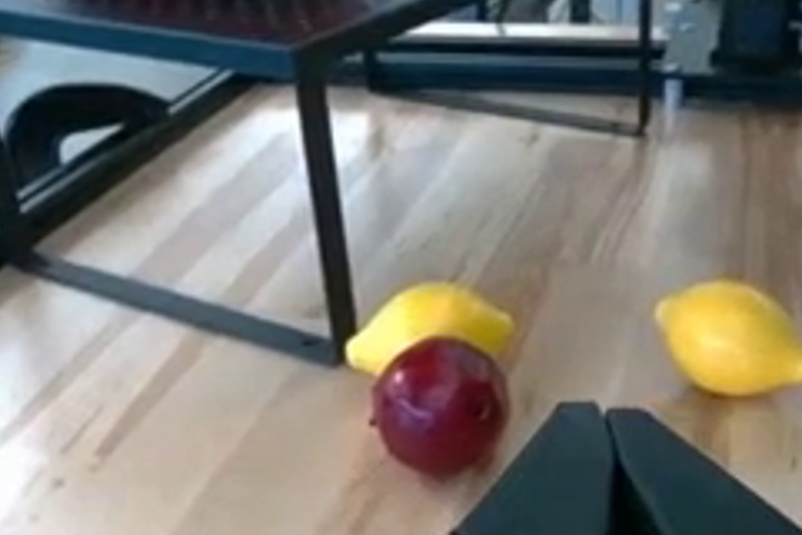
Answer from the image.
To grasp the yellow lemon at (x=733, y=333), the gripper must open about 0.05 metres.
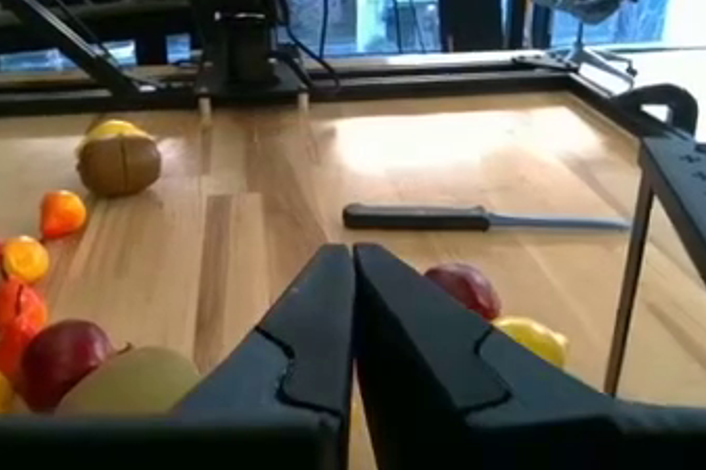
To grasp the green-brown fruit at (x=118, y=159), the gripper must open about 0.06 metres.
